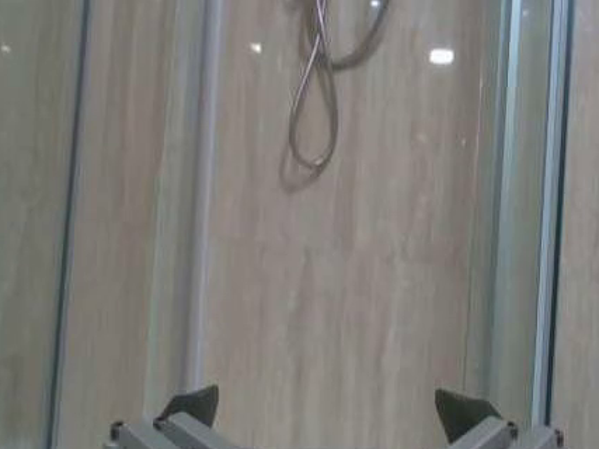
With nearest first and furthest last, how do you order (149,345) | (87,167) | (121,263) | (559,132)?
1. (87,167)
2. (559,132)
3. (121,263)
4. (149,345)

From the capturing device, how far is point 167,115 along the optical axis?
3.856ft

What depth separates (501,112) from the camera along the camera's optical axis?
3.477 feet

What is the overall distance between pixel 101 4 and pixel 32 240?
0.416 m

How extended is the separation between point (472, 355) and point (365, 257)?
0.972 ft

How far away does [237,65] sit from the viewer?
1183mm

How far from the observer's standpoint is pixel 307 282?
43.38 inches

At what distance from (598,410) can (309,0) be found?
985 millimetres

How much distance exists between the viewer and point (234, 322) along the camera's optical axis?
1.118 m

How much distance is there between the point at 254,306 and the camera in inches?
43.91

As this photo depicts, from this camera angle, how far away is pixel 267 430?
3.546 ft

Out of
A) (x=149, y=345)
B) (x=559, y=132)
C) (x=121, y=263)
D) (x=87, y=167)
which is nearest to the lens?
(x=87, y=167)

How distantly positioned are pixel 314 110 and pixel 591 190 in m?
0.653

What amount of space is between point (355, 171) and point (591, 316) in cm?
58.3

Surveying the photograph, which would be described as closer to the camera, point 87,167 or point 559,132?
point 87,167

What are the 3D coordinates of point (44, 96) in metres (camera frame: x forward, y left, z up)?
(0.723, 0.400, 0.150)

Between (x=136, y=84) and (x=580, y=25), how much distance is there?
1.005 m

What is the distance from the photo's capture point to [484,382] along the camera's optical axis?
1020mm

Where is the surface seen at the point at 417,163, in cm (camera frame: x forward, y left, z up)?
(109.3, -28.2, 10.8)

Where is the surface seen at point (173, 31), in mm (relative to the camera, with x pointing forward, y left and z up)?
(1193, 325, 371)

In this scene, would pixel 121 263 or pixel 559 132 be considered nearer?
pixel 559 132

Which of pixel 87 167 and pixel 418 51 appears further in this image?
pixel 418 51

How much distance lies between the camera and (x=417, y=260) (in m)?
1.068
